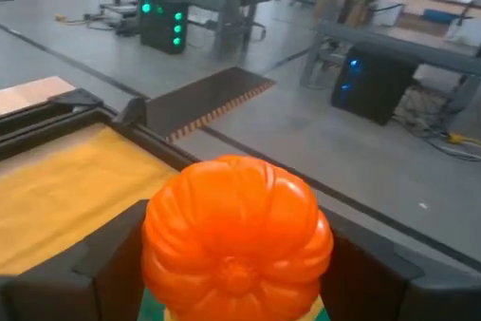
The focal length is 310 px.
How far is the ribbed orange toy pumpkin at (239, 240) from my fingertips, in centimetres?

3.1

